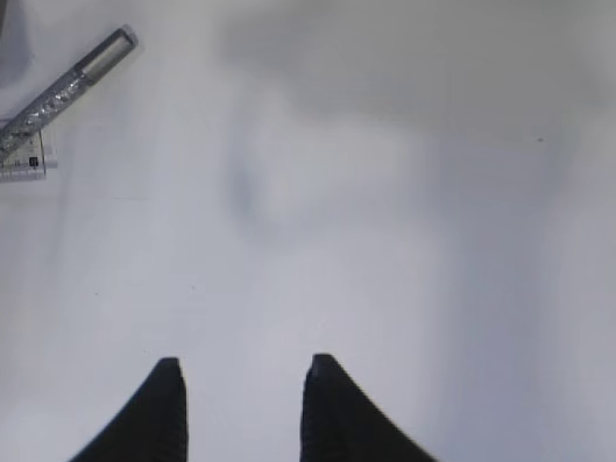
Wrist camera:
in-plane offset from the gripper axis to the silver glue pen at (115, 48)	Left by 6 cm, up by 5 cm.
end effector to the silver glue pen axial	23 cm.
